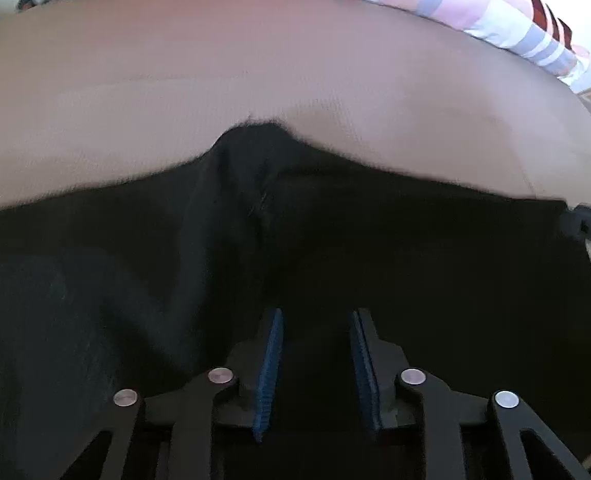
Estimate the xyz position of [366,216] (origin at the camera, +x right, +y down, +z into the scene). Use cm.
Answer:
(3.4, -1.1, 14.8)

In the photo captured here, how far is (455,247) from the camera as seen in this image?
15.4 centimetres

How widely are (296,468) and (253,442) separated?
45mm

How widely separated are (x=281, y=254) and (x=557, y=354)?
0.180 meters

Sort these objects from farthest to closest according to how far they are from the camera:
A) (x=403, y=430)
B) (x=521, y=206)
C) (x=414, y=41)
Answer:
(x=414, y=41) → (x=521, y=206) → (x=403, y=430)

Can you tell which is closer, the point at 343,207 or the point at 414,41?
the point at 343,207

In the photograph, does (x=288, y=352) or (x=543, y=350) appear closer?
(x=288, y=352)

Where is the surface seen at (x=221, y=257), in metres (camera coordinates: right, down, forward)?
(-0.029, 0.007, 0.123)

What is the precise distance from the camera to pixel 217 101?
191 millimetres

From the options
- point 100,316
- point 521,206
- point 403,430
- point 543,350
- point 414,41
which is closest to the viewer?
point 403,430

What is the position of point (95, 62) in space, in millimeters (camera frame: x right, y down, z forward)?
(-170, -146, 196)

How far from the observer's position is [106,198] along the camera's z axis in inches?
4.86

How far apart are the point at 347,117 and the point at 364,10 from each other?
0.838 feet

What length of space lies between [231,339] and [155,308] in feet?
0.101

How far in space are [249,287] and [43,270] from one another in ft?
0.283

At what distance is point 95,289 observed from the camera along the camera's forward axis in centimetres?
9.9

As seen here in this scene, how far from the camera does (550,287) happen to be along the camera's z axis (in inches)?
6.20

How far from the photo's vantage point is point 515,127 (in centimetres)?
26.3

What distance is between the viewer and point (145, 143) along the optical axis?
0.165m

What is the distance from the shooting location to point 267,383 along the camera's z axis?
81 millimetres

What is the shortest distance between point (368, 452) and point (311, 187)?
4.56 inches

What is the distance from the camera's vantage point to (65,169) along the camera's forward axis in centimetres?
14.7
